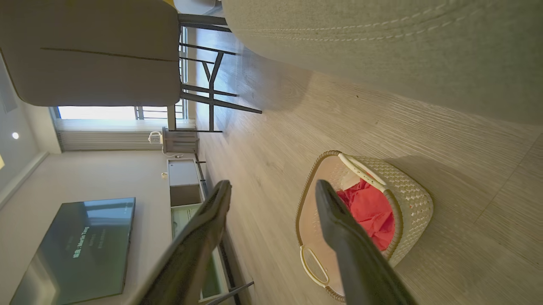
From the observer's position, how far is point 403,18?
0.129 m

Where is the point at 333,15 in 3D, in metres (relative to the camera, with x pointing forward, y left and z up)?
(0.169, -0.051, 0.110)

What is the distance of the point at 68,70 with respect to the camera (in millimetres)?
689

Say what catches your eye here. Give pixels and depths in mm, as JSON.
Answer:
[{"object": "low cabinet", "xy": [184, 186], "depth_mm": 2319}]

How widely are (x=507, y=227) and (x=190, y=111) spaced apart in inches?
125.96

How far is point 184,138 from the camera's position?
310.8 cm

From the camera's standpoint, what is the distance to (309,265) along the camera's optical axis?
0.506 metres

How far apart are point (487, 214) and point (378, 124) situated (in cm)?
25.6

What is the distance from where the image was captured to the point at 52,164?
268.4 cm

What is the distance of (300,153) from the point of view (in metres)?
0.799

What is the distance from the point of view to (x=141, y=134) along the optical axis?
3.068m

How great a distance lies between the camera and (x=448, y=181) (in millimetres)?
365

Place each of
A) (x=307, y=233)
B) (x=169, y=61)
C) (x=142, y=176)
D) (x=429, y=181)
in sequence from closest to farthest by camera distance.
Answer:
(x=429, y=181), (x=307, y=233), (x=169, y=61), (x=142, y=176)

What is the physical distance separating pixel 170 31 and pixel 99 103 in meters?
0.390

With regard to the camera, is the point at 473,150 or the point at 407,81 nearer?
the point at 407,81

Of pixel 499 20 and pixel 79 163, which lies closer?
pixel 499 20

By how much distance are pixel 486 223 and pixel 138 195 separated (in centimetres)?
292.9

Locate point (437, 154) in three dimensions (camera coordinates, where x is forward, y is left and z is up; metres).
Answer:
(0.382, -0.307, -0.007)
